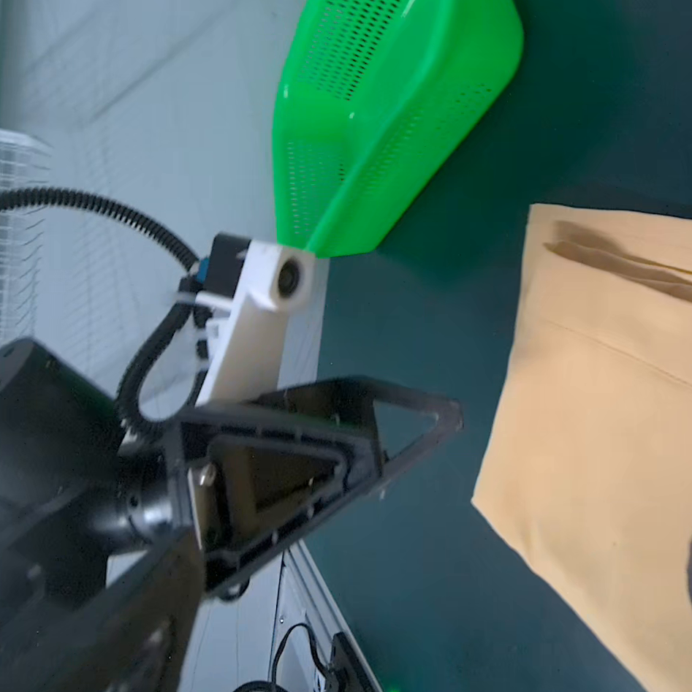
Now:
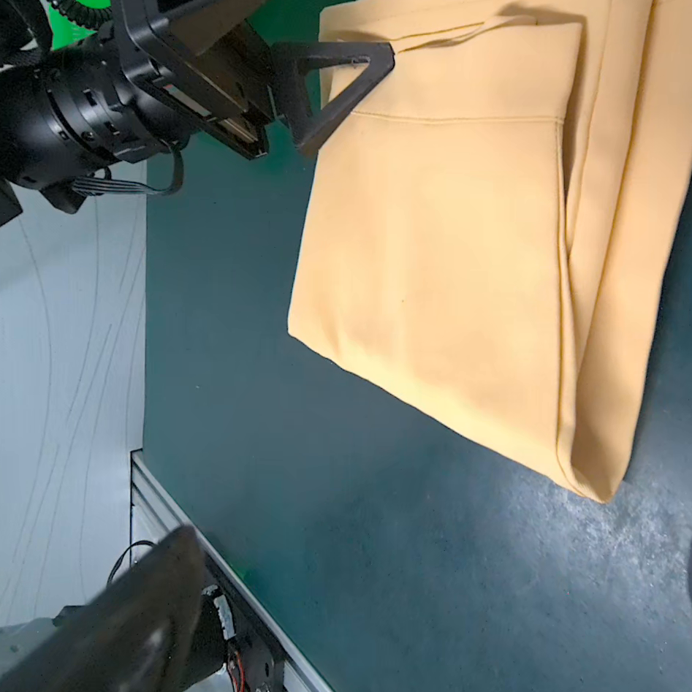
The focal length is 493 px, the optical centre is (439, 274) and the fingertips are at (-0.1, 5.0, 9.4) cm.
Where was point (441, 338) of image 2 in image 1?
[662, 613]
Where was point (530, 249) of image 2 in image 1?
out of view
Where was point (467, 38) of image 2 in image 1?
out of view
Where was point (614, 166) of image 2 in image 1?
out of view
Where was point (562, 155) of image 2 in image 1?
out of view
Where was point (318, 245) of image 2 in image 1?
[513, 443]
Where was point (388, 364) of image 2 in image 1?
[594, 605]
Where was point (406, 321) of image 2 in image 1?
[619, 571]
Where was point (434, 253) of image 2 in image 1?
[659, 512]
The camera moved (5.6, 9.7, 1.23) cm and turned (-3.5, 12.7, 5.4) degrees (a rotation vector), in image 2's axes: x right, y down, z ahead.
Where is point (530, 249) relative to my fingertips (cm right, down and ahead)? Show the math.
Same point in image 1: out of view, so can't triangulate
Depth ≈ 22.1 cm
Right of the camera = (x - centre x) · depth / focal length = (530 - 439) · 22.1 / 493 = 4.1 cm
Down from the camera = (y - centre y) · depth / focal length = (249 - 274) · 22.1 / 493 = -1.1 cm
Offset = (right, down, depth) - fingertips = (4.1, -1.1, 22.1) - (-0.1, 5.0, 9.4) = (4.2, -6.1, 12.7) cm
If I closed now, would that point be between the fingertips? no
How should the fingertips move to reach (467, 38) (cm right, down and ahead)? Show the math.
Same point in image 1: out of view, so can't triangulate
Depth ≈ 24.9 cm
Right of the camera ≈ 1.4 cm
Down from the camera ≈ -11.2 cm
Offset = (right, down, depth) - fingertips = (1.4, -11.2, 24.9) - (-0.1, 5.0, 9.4) = (1.5, -16.2, 15.5) cm
If I closed now, would that point be between the fingertips? no
